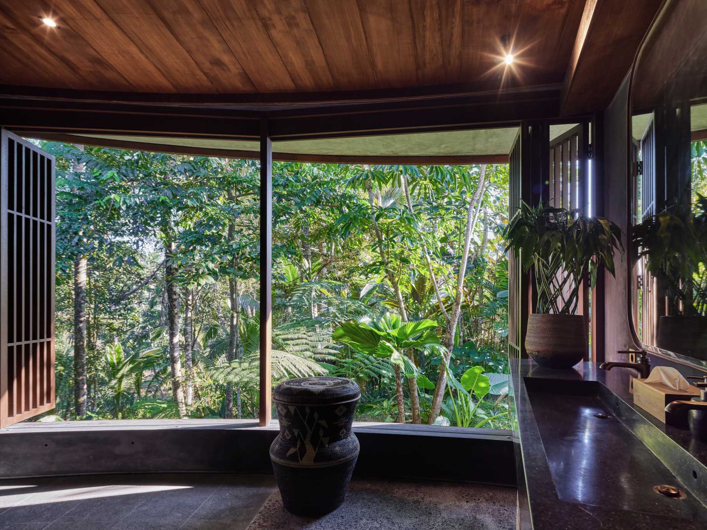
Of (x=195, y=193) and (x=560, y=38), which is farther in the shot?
(x=195, y=193)

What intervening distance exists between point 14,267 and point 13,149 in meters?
0.74

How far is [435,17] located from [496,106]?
82 cm

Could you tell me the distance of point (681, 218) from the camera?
1.09 meters

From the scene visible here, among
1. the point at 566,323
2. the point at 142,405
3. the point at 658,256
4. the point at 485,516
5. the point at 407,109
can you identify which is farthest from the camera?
the point at 142,405

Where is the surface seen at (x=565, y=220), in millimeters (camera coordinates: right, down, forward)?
(851, -179, 1774)

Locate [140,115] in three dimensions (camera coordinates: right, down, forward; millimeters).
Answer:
(-1348, -951, 2839)

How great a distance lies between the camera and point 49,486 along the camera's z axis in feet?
8.35

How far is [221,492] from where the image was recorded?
244cm

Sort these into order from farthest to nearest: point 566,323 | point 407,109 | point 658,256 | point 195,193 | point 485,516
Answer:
1. point 195,193
2. point 407,109
3. point 485,516
4. point 566,323
5. point 658,256

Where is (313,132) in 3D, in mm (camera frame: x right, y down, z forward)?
(-254, -835, 2811)

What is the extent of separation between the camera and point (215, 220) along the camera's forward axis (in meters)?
5.48

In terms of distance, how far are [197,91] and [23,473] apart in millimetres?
2458

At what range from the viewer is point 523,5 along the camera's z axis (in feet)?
5.74

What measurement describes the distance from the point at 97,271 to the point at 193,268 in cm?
222

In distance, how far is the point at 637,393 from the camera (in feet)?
3.79

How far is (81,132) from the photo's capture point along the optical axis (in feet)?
9.34

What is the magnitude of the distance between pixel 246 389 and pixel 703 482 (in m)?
5.69

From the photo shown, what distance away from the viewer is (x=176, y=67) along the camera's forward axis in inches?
92.7

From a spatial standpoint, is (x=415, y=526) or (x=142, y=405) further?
(x=142, y=405)

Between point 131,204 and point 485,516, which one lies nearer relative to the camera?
point 485,516

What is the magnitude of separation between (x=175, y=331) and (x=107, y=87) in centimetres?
401

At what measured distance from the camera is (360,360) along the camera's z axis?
5.43 m
